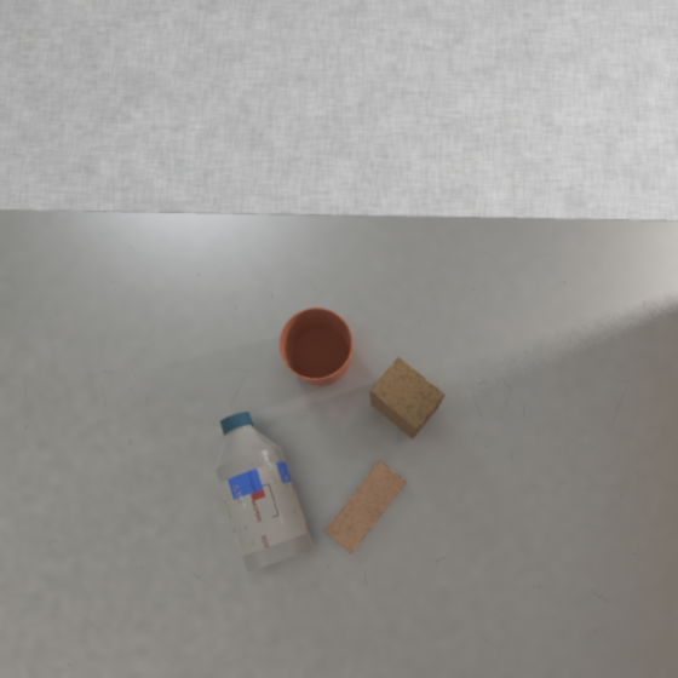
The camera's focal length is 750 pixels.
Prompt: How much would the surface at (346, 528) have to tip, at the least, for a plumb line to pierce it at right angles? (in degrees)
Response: 0 deg.

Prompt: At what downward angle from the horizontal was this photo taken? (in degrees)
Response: 77 deg.

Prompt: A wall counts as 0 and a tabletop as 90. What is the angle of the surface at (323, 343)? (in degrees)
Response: 90 deg.

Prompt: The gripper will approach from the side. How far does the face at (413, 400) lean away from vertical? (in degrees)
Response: 90 deg.

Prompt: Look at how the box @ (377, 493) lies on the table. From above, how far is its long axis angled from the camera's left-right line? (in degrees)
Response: 51 deg.

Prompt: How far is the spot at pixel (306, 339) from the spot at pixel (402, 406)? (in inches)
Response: 6 inches.

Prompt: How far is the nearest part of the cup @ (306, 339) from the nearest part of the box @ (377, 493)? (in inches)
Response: 4 inches.

